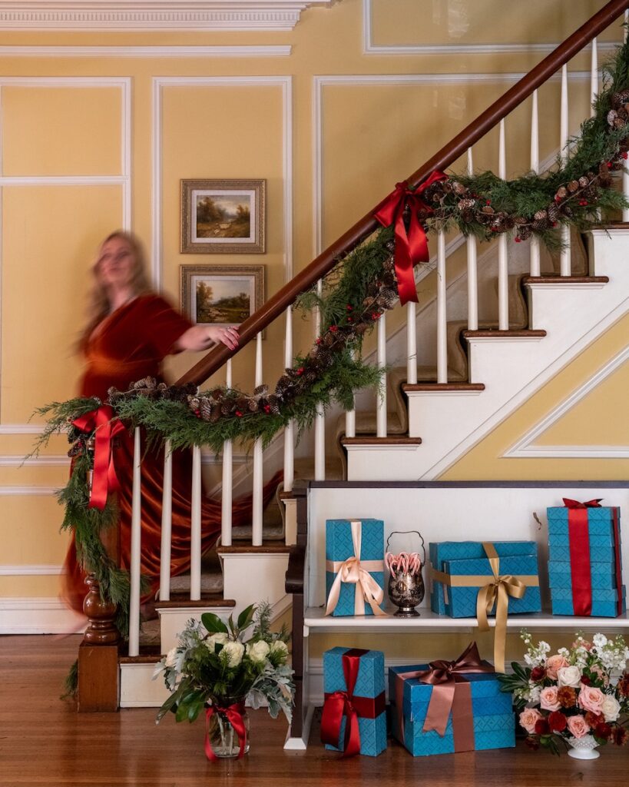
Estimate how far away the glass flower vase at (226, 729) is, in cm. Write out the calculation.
Edges: (232, 704), (232, 758)
Actual span ~ 17.0 cm
Span in pixels = 758 - 704 = 54 px
Focal length ~ 820 px
Distance = focal length * actual span / span in pixels = 820 * 17.0 / 54 = 258.1 cm
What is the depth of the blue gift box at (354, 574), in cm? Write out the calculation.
Edges: (355, 520), (354, 616)
Actual span ~ 33.4 cm
Span in pixels = sqrt((355 - 354)**2 + (616 - 520)**2) = 96 px
Distance = focal length * actual span / span in pixels = 820 * 33.4 / 96 = 285.3 cm
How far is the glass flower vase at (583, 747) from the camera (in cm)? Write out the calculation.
Edges: (567, 754), (600, 754)
Actual span ~ 10.0 cm
Span in pixels = 600 - 567 = 33 px
Distance = focal length * actual span / span in pixels = 820 * 10.0 / 33 = 248.5 cm
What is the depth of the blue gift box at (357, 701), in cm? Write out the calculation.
Edges: (354, 648), (353, 755)
Actual span ~ 34.3 cm
Span in pixels = sqrt((354 - 353)**2 + (755 - 648)**2) = 107 px
Distance = focal length * actual span / span in pixels = 820 * 34.3 / 107 = 262.9 cm
